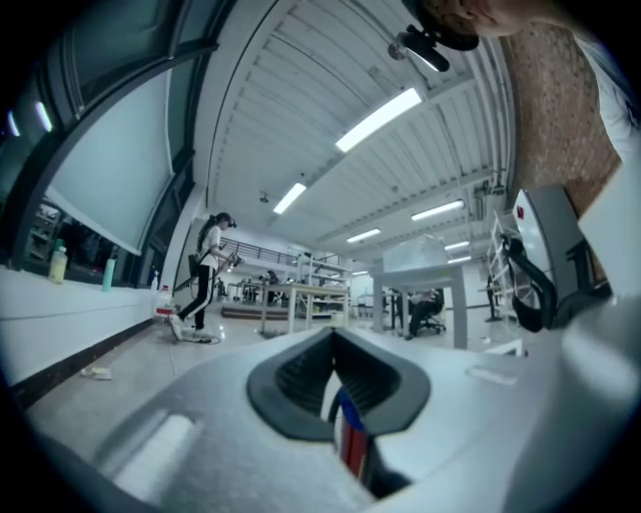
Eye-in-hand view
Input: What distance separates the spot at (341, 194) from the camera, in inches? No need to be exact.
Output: I'd say 121 in.
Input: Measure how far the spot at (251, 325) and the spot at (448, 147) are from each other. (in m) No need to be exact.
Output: They're about 4.40 m apart.
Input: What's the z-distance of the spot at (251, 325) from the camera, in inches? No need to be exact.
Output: I'd say 93 in.
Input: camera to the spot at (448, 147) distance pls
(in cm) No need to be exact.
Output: It's roughly 170 cm from the lens.
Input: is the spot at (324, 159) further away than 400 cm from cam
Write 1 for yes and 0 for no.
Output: 0
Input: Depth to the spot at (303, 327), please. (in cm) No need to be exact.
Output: It's about 276 cm away.
